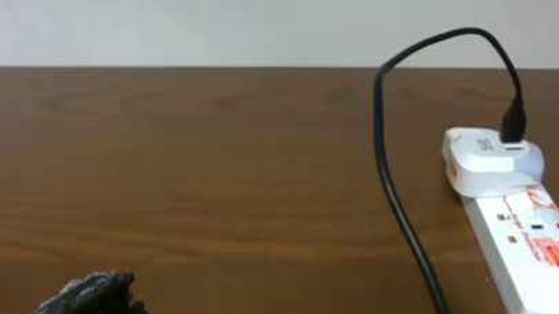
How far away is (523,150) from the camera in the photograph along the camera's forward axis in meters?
0.320

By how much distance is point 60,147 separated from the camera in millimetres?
478

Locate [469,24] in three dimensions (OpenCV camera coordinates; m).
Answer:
(0.248, -0.173, 0.552)

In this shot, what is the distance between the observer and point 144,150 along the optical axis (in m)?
0.464

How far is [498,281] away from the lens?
0.287 meters

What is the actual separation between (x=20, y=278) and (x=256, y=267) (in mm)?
161

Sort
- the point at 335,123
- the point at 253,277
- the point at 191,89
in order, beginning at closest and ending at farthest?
the point at 253,277 → the point at 335,123 → the point at 191,89

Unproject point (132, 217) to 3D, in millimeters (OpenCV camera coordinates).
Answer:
(-116, 48, 380)

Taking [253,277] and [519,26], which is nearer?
[253,277]

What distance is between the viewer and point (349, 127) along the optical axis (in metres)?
0.477

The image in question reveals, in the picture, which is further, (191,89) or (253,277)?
(191,89)

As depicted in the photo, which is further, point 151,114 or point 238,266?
point 151,114

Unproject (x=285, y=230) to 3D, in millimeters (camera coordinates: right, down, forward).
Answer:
(6, 57, 353)

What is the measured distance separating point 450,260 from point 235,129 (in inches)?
10.39

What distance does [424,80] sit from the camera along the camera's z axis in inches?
22.25

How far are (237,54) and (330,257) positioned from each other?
369 mm

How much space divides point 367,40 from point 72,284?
435 mm

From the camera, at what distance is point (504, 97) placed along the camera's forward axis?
516 mm

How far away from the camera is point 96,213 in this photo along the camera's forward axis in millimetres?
386

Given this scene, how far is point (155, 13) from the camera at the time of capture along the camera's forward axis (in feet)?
1.956

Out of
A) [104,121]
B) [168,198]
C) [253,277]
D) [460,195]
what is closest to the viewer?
[253,277]

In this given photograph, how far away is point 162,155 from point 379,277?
24.8 centimetres

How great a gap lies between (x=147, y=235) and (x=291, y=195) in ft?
0.384
